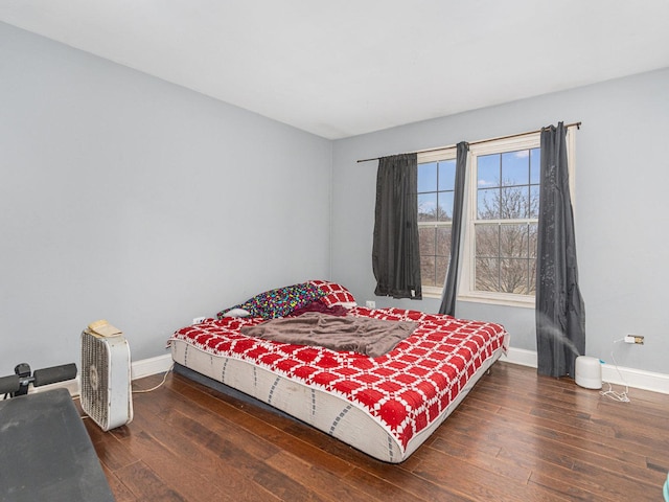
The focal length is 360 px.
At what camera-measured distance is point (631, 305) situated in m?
2.93

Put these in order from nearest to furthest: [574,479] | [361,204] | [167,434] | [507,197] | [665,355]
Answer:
[574,479] → [167,434] → [665,355] → [507,197] → [361,204]

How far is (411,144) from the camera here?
4.12 meters

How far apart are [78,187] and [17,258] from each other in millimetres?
613

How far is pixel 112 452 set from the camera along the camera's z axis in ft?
6.27

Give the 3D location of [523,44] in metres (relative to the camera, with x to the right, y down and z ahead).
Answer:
(1.29, -1.41, 2.46)

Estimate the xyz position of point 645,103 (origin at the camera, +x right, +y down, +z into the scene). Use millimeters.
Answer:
(2464, -1172, 2857)

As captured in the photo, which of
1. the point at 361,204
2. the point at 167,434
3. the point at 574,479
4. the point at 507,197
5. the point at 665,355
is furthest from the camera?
the point at 361,204

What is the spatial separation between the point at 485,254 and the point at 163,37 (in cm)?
332

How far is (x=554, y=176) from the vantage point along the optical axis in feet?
10.3

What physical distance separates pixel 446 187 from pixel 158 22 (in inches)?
117

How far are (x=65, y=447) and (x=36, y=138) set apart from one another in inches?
87.3

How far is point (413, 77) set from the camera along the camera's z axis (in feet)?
9.71

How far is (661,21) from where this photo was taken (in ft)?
7.24

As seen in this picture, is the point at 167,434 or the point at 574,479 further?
the point at 167,434

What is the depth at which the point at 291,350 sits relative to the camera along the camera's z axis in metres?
2.50

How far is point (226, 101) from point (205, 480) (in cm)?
317

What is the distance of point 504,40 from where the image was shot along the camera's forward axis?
7.92 ft

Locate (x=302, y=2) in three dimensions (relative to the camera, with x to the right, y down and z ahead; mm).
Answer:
(-182, -1415, 2055)

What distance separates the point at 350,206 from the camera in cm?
463

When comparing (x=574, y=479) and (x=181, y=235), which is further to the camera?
(x=181, y=235)

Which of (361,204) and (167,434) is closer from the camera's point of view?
(167,434)

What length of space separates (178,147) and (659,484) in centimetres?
382
